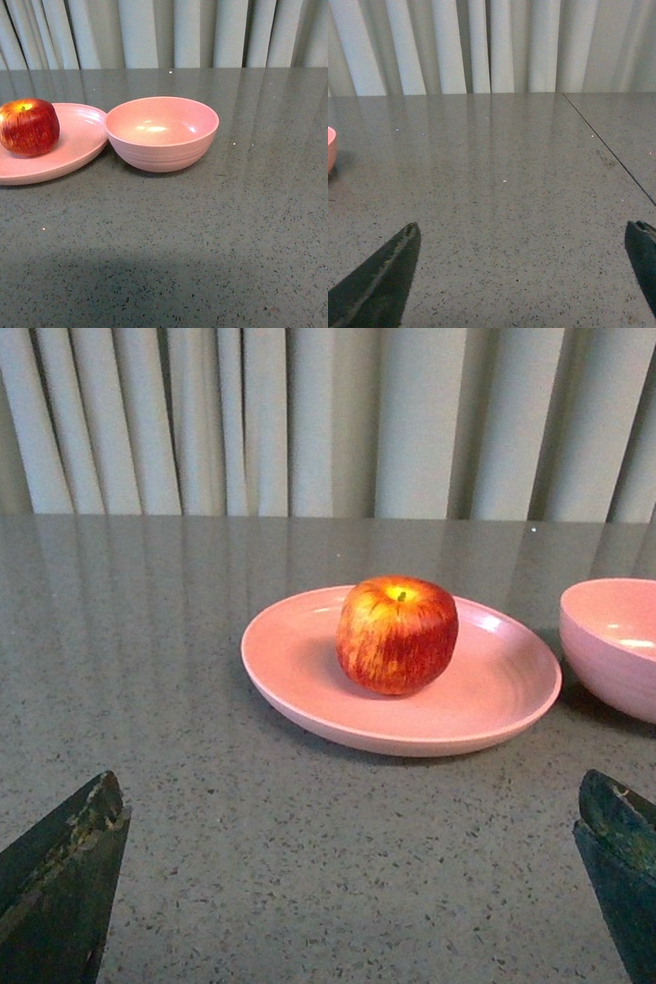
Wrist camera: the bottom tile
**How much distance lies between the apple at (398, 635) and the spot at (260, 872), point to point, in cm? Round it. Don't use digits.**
Fourteen centimetres.

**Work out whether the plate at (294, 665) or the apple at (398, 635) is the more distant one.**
The plate.

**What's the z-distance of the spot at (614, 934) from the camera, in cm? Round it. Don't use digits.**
Nine centimetres.

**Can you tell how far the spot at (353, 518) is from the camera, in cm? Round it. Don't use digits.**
Seventy-four centimetres.

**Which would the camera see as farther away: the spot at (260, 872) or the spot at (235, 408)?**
The spot at (235, 408).

